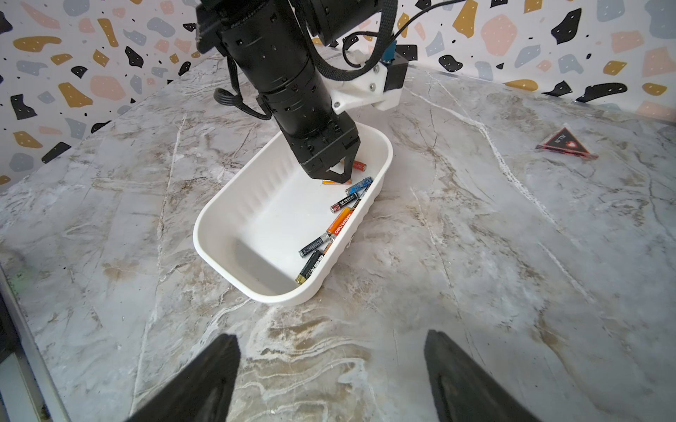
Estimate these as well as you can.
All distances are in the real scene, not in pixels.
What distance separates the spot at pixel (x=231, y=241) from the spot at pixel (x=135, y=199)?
213 millimetres
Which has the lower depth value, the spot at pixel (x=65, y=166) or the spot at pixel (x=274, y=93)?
The spot at pixel (x=274, y=93)
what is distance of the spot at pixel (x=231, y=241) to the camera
321 millimetres
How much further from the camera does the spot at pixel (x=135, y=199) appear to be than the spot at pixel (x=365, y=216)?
70 millimetres
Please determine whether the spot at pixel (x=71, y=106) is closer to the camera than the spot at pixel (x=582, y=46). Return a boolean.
False
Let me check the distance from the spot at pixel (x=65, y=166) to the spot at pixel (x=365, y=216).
595 millimetres
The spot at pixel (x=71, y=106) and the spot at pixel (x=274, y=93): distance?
637 millimetres
